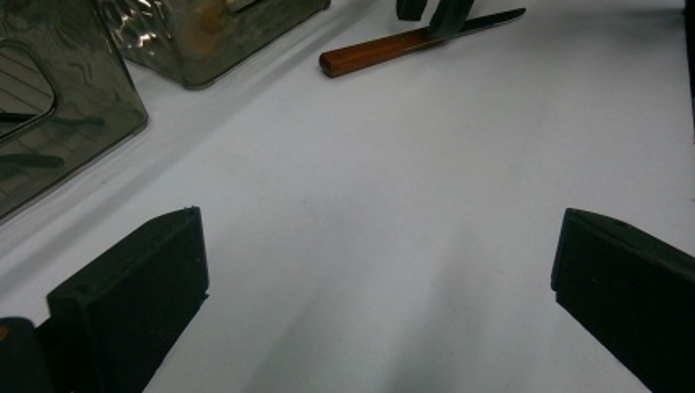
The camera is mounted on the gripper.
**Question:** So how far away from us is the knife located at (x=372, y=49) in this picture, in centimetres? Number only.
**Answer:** 23.3

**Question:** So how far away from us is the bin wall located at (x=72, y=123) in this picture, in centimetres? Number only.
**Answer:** 15.4

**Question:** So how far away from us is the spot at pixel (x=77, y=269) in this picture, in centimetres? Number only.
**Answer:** 13.6

